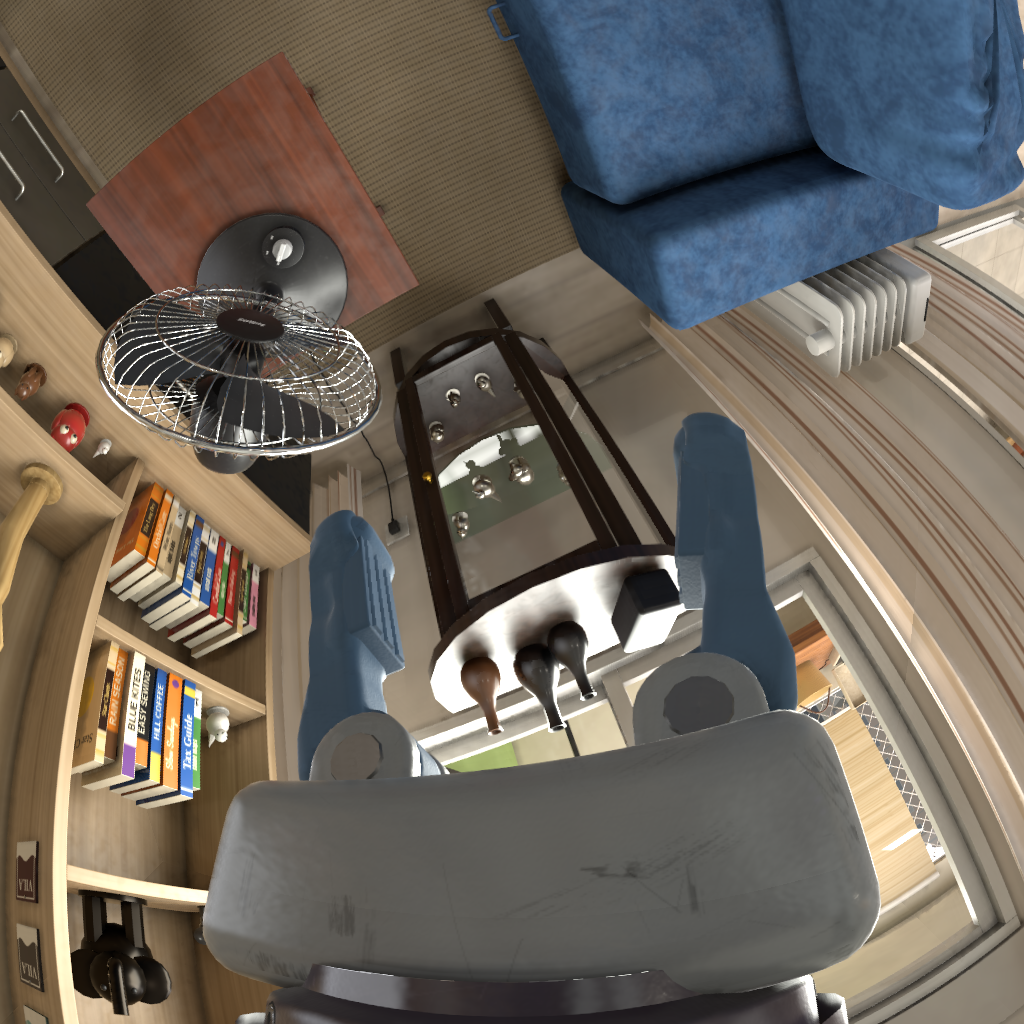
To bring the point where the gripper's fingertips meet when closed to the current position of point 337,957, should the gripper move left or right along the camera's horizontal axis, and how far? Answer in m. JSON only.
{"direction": "left", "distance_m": 0.019}

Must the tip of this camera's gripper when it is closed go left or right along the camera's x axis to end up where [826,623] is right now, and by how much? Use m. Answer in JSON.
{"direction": "right", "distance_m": 0.690}

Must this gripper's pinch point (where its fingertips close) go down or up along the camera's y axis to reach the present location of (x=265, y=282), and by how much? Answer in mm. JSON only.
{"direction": "up", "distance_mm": 368}

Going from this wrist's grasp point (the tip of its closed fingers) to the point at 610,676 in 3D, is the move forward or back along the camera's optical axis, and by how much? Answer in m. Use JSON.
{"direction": "forward", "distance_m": 0.989}

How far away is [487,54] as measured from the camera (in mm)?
929

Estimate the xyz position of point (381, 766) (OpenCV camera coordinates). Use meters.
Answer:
(-0.019, 0.037, 0.068)

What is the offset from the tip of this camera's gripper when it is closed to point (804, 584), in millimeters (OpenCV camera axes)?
(669, 170, 926)

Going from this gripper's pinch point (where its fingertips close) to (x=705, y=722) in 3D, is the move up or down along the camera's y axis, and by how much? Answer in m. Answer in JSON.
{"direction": "down", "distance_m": 0.030}

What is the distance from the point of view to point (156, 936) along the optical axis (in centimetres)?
65.0

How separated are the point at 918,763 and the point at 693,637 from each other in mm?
590

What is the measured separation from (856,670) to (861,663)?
0.065 feet

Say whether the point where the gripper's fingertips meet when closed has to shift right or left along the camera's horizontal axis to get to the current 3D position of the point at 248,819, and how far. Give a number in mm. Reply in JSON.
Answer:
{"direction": "left", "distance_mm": 34}

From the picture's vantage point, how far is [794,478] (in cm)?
108.3

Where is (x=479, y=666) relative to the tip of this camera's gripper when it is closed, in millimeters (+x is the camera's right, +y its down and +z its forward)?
(-56, 259, 705)

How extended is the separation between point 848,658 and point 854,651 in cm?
2.2

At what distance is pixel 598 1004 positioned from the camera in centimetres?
2.6

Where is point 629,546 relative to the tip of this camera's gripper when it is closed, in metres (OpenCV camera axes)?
(0.177, 0.056, 0.651)

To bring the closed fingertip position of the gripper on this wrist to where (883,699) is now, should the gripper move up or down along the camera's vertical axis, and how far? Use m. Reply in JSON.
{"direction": "down", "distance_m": 0.391}

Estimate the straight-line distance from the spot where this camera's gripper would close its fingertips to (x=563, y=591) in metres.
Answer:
0.67

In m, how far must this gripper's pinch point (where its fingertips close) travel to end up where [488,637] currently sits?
0.72
